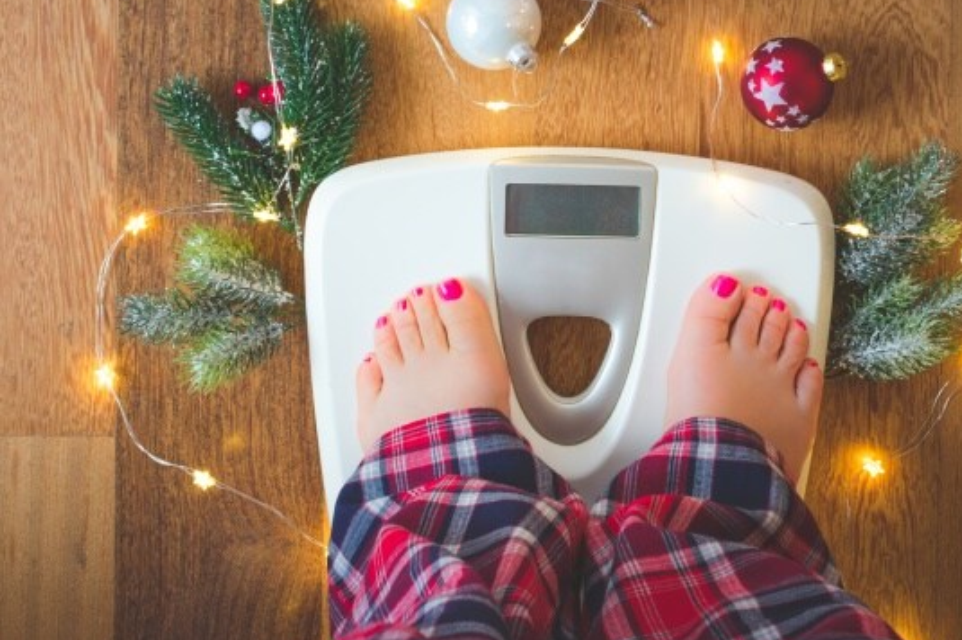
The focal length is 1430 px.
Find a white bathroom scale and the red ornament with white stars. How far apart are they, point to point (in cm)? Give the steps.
White bathroom scale: pixel (552, 270), depth ≈ 87.0 cm
Red ornament with white stars: pixel (790, 83), depth ≈ 85.4 cm
Difference across the image ≈ 18.0 cm
Depth difference = 87.0 - 85.4 = 1.6 cm
Distance = √(difference across the image² + depth difference²) = √(18.0² + 1.6²) = 18.1 cm
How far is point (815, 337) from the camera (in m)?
0.891
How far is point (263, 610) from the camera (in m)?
0.956
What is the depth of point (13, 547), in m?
0.953
